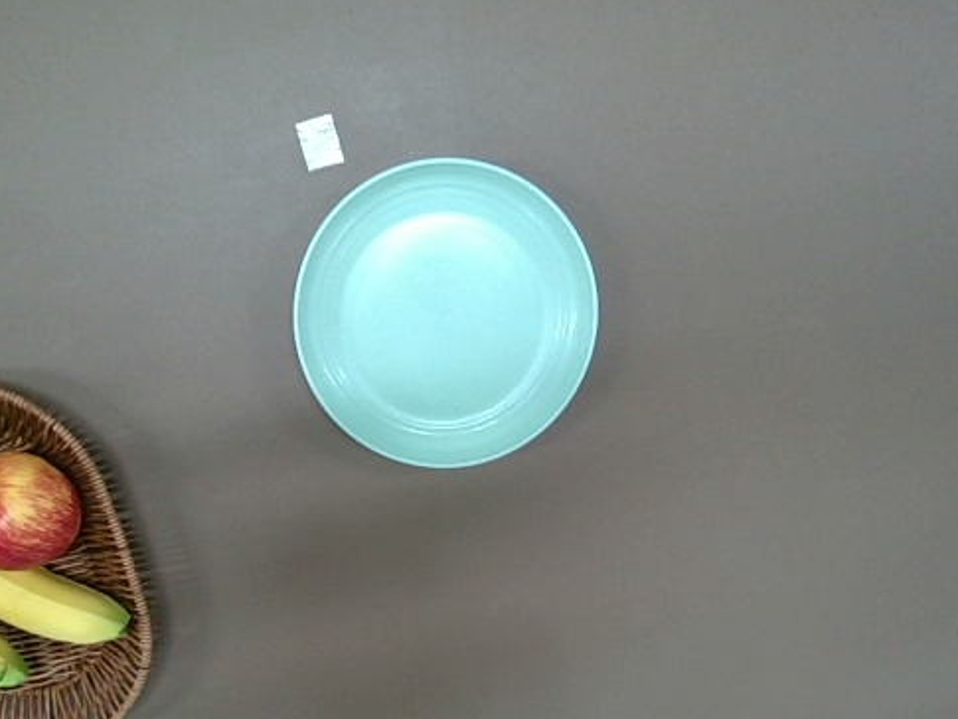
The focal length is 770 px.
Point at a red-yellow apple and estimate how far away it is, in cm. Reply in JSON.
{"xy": [14, 510], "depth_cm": 46.2}
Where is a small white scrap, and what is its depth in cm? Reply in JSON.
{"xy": [317, 135], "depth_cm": 48.5}
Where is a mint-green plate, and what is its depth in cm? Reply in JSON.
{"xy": [445, 303], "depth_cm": 51.2}
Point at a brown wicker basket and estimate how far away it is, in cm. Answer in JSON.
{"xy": [79, 688], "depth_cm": 55.8}
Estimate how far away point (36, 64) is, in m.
0.465
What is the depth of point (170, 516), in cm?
54.1
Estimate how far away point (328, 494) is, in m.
0.544
